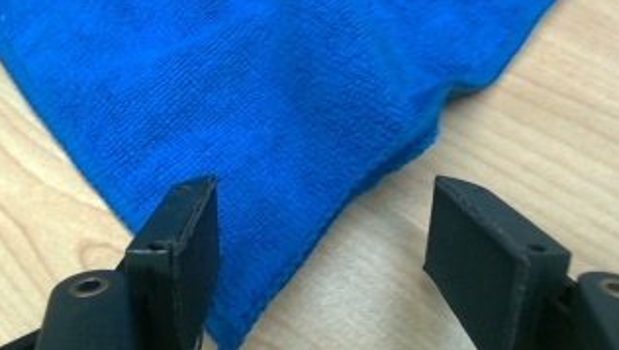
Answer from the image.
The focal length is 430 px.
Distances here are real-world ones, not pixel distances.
A straight line from the spot at pixel (179, 243) to the spot at pixel (124, 61) would be 9.5 centimetres long.
In this image, the depth of the spot at pixel (179, 243) is roughly 6.6 centimetres.
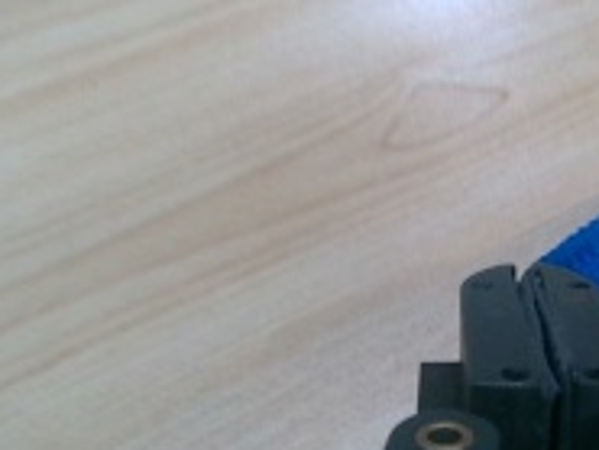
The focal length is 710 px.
A straight line from the spot at pixel (322, 46) to the spot at pixel (127, 302) would be 7.3 centimetres long.
In this image, the depth of the spot at pixel (373, 221) is roughly 13.9 centimetres.
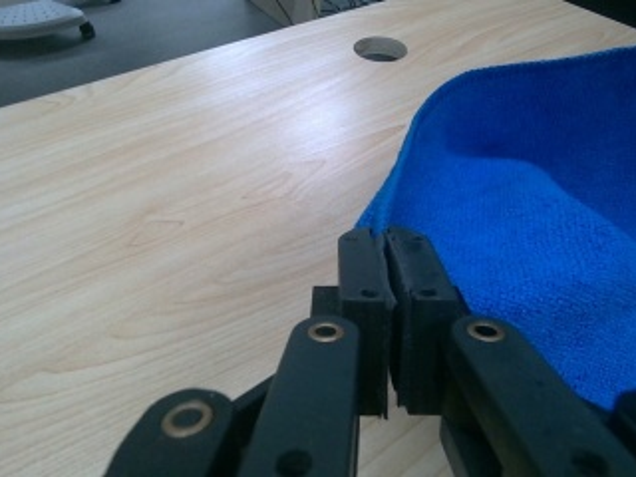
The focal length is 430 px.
A straight line from the spot at pixel (106, 404) to the spot at pixel (376, 305) would be 15.8 centimetres long.
In this image, the depth of the spot at pixel (177, 346) is roughly 20.3 centimetres.
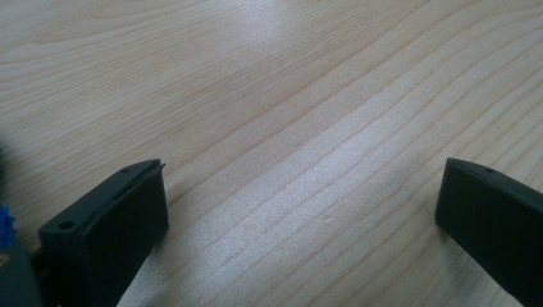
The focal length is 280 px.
A straight line from the spot at pixel (10, 196) to the spot at pixel (33, 200) would be 0.9 centimetres long.
In this image, the depth of the spot at pixel (199, 172) is roughly 10.4 centimetres.
